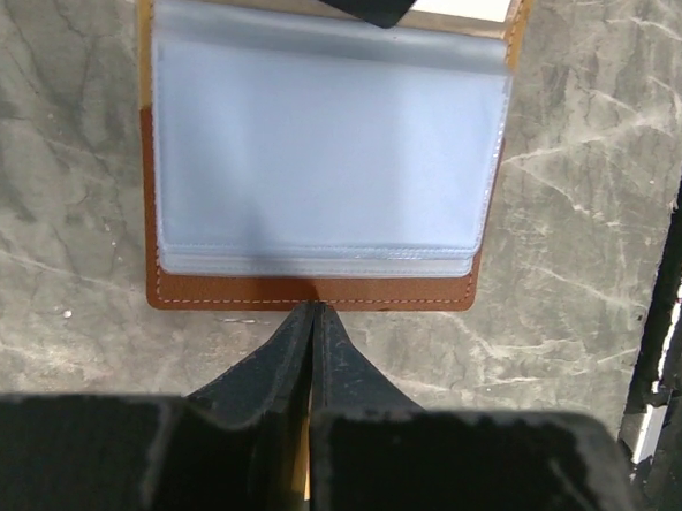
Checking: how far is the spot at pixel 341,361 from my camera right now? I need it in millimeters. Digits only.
97
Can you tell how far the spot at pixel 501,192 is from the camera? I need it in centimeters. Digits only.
16.2
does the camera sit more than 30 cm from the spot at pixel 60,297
no
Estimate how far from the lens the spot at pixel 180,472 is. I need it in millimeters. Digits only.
35
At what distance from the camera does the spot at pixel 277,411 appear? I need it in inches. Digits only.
2.8
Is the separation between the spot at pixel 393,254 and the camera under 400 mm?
yes
